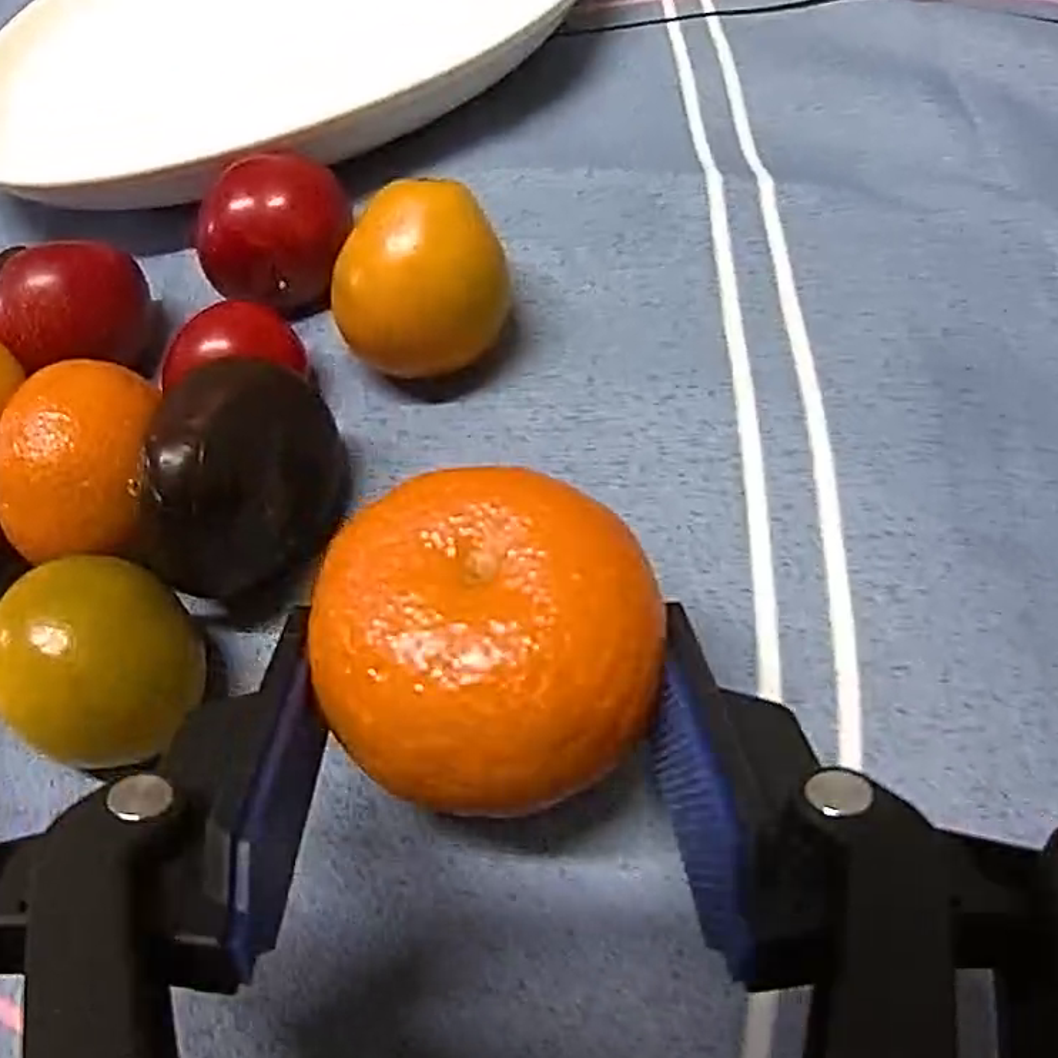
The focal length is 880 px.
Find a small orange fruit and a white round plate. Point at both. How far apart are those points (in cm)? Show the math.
Small orange fruit: at (485, 623), depth ≈ 9.3 cm
White round plate: at (327, 12), depth ≈ 31.9 cm
Offset in the image plane ≈ 19.2 cm
Depth offset = 31.9 - 9.3 = 22.6 cm
Straight-line distance = sqrt(offset in the image plane^2 + depth offset^2) = sqrt(19.2^2 + 22.6^2) = 29.7 cm
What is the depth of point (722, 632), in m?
0.14
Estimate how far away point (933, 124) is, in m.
0.22
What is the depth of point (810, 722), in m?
0.13
